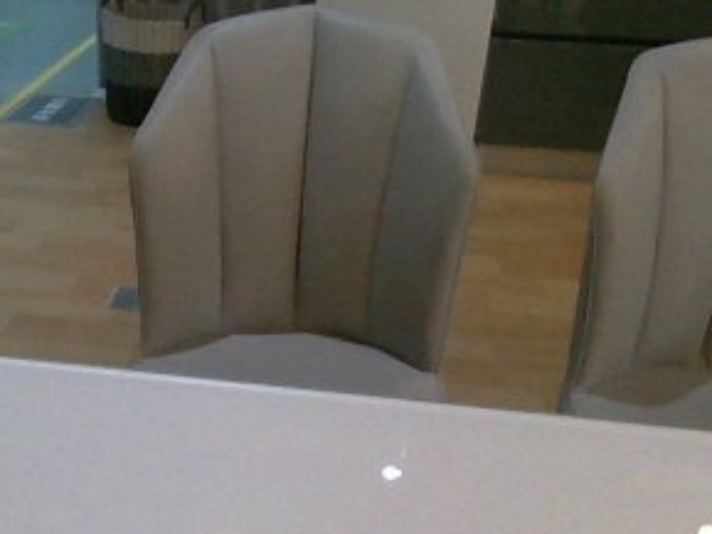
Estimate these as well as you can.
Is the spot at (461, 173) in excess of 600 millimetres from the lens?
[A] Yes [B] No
A
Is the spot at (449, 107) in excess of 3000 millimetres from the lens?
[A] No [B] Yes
A
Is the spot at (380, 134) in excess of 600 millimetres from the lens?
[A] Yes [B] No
A
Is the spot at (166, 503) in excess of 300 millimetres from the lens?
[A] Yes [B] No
A
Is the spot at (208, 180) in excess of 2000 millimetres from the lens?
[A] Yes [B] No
B
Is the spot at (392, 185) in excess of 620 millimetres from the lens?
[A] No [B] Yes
B
